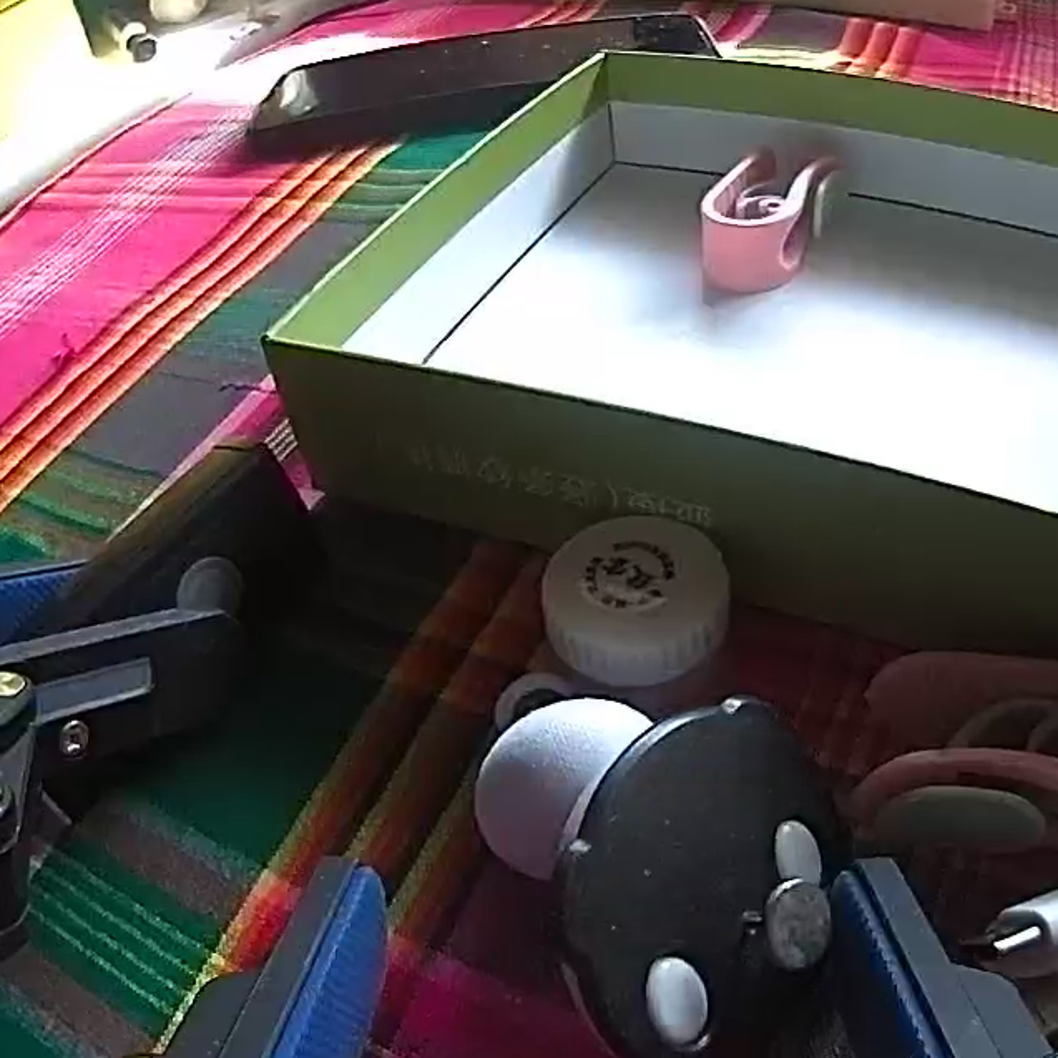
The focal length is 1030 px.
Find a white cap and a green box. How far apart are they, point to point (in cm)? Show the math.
White cap: pixel (636, 593), depth ≈ 14.0 cm
Green box: pixel (940, 442), depth ≈ 18.1 cm
Gap across the image ≈ 6.5 cm
Depth gap = 18.1 - 14.0 = 4.1 cm
Distance = √(gap across the image² + depth gap²) = √(6.5² + 4.1²) = 7.7 cm
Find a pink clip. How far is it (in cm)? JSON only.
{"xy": [756, 233], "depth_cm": 20.5}
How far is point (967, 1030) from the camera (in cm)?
8.1
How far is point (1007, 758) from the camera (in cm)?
11.9
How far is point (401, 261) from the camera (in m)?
0.189
